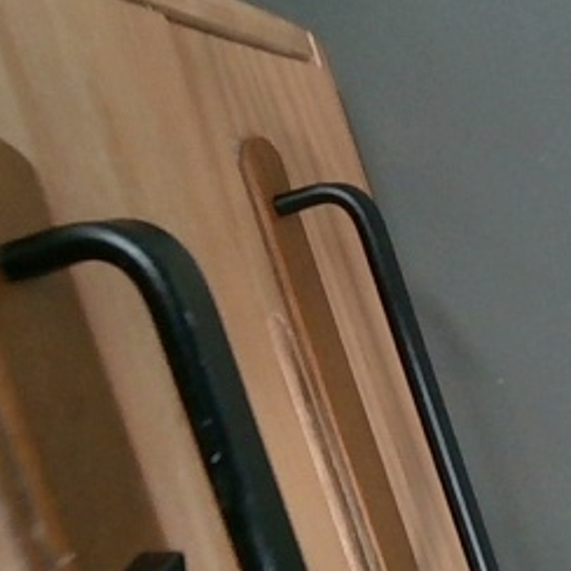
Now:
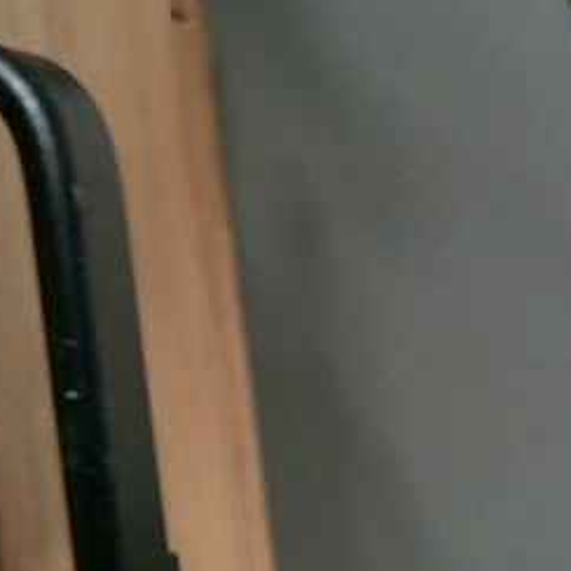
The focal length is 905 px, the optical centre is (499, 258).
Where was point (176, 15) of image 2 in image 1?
[301, 59]
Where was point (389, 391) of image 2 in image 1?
[560, 356]
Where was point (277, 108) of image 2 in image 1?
[408, 123]
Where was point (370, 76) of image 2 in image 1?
[488, 76]
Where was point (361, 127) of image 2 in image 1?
[489, 124]
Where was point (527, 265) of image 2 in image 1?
out of view
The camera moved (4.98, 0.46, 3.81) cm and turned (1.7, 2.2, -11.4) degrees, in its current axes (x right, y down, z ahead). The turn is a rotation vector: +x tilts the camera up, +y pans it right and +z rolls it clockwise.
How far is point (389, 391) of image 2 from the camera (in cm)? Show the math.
Same point in image 1: (560, 356)
Lens distortion: small
Corrected for the turn = (560, 356) rotated by (-1.7, -2.2, 11.4) degrees = (502, 390)
Disparity in x = 502 − 389 = 113 px
Pixels from centre = 502 − 499 = 3 px
Depth = (focal length × move right − pixels from centre × move ahead) / disparity = (905 × 4.98 − 3 × 3.81) / 113 = (4506.9 − 11.43) / 113 = 4495.47 / 113 = 39.8 cm
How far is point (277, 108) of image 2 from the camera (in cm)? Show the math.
Same point in image 1: (408, 123)
Lens distortion: small
Corrected for the turn = (408, 123) rotated by (-1.7, -2.2, 11.4) degrees = (399, 131)
Disparity in x = 399 − 277 = 122 px
Pixels from centre = 399 − 499 = -100 px
Depth = (focal length × move right − pixels from centre × move ahead) / disparity = (905 × 4.98 − (-100) × 3.81) / 122 = (4506.9 − (-381)) / 122 = 4887.9 / 122 = 40.1 cm
